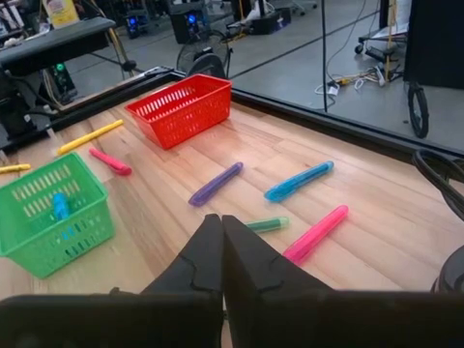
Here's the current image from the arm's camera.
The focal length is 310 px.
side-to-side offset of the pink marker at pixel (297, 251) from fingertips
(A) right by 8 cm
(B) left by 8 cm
A
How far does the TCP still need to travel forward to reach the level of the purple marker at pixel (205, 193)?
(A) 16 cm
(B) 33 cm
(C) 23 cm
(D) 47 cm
C
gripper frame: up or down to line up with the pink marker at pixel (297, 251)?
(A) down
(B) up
A
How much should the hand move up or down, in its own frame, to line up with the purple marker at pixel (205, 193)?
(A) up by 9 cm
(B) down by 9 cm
B
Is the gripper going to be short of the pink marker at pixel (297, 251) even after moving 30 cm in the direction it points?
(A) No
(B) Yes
A
